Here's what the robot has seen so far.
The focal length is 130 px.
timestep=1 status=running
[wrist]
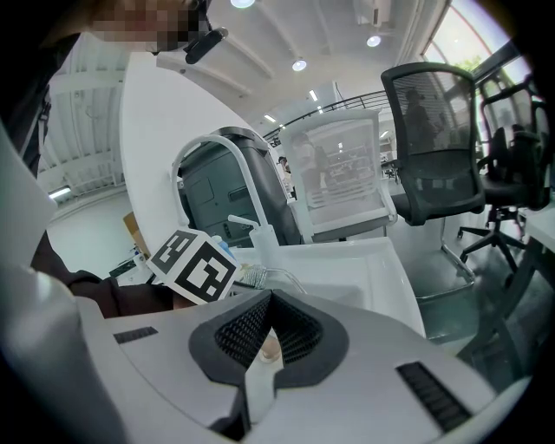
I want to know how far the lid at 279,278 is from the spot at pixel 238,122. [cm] Around 344.1 cm.
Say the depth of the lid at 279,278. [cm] Around 27.8 cm.
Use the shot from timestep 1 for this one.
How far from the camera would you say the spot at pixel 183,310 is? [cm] Around 6.4 cm.
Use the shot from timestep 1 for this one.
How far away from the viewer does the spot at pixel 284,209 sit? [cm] Around 75.7 cm.
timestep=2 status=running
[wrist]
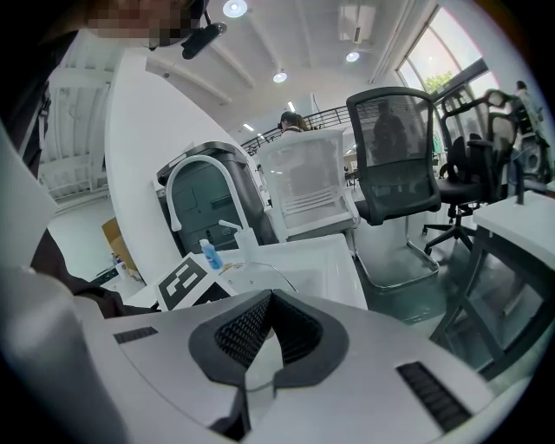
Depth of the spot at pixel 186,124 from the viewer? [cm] Around 167.9 cm.
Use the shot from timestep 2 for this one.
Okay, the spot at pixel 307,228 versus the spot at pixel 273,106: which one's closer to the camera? The spot at pixel 307,228.
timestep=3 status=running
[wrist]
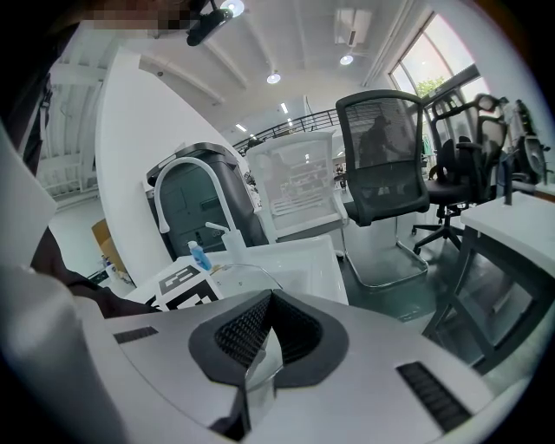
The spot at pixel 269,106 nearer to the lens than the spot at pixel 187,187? No.
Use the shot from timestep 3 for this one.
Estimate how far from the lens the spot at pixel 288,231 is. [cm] Around 69.7 cm.
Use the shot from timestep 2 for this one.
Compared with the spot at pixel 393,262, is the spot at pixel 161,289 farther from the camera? No.
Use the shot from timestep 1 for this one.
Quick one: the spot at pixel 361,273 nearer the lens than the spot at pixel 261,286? Yes.
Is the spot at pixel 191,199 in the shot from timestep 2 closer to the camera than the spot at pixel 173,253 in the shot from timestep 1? No.
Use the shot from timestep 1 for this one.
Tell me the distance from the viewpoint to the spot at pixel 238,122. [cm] Around 250.8 cm.
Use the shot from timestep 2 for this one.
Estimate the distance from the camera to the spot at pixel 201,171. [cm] Around 62.7 cm.
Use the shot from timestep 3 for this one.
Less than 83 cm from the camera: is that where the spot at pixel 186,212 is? Yes.
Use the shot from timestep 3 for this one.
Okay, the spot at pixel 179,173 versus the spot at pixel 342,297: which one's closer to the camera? The spot at pixel 342,297.
